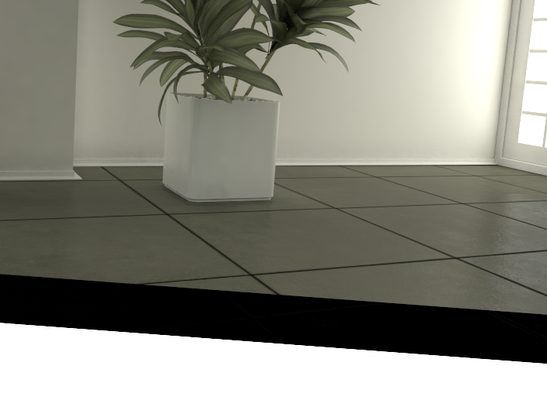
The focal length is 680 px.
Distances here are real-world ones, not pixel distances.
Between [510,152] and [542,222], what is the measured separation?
1.54 metres

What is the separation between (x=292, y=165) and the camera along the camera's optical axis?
3335mm

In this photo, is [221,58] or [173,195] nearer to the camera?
[221,58]

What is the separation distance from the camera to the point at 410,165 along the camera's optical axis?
3.68 m

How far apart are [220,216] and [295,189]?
2.00ft

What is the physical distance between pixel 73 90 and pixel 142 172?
468mm

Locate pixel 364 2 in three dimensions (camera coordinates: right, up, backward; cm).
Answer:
(32, 71, -237)

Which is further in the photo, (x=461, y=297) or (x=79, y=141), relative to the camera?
(x=79, y=141)

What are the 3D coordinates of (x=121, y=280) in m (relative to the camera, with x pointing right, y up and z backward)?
(-0.33, -0.16, -1.49)

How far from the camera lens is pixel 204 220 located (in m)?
2.09

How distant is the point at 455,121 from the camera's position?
3.78 m

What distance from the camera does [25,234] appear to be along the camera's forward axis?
179cm

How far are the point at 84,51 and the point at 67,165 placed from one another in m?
0.54

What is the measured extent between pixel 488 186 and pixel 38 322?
225 cm

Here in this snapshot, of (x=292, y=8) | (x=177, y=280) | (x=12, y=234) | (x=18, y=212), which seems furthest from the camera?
(x=292, y=8)

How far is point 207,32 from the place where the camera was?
2.22 m

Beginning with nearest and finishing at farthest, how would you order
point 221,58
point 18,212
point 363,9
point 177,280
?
point 177,280, point 18,212, point 221,58, point 363,9

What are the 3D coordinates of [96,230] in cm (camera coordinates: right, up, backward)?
(-48, -7, -188)

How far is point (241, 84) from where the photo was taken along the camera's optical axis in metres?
3.16

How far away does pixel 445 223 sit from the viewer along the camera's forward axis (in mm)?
2302

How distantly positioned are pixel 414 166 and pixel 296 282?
2214 millimetres

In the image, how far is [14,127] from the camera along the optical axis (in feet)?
8.09

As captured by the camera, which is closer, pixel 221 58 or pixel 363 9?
pixel 221 58
